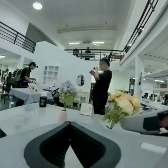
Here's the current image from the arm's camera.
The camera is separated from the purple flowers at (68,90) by 0.47 metres.
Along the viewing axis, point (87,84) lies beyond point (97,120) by 3.26 metres.
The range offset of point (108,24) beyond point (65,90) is 4.92 metres.
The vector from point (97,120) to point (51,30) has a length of 7.65 metres.
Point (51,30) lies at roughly 5.76 metres from the camera.
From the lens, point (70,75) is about 4.01 metres away.
